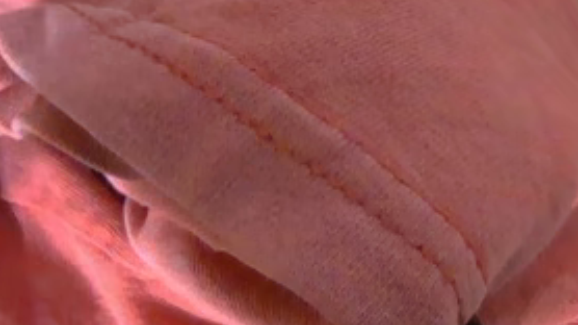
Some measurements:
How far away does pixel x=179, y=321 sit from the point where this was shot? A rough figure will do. 7in
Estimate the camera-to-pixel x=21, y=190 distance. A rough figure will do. 8in
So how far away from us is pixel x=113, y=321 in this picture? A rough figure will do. 8in
